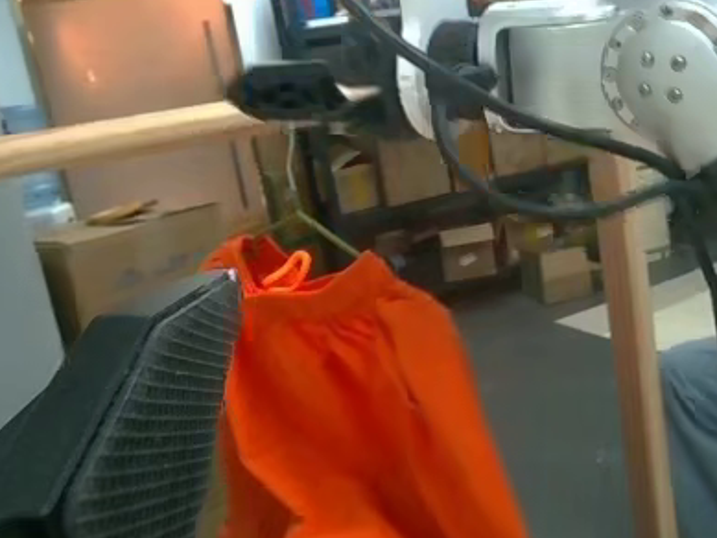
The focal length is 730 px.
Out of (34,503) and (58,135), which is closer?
(34,503)

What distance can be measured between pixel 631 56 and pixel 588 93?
0.079 feet

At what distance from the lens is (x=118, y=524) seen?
0.07 metres

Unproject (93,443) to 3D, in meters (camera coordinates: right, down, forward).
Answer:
(-0.023, 0.015, 0.067)

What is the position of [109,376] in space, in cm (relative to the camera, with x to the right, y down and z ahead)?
(-2.4, 1.0, 7.3)

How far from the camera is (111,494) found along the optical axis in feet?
0.22

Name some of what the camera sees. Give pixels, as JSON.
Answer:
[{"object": "shorts", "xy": [373, 463]}]

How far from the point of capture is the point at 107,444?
6.8 centimetres

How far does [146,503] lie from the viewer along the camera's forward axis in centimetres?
7.5

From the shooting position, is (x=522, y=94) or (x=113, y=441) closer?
(x=113, y=441)

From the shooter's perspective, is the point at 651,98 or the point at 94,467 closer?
the point at 94,467

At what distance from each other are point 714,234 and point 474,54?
0.12 metres

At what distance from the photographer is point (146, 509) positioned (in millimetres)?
75

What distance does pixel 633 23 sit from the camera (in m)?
0.26

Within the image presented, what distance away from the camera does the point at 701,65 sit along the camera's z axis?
0.793ft

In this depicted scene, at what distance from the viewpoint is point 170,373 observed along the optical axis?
0.08 metres

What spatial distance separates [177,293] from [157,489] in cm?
2.4

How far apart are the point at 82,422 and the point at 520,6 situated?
0.28 m
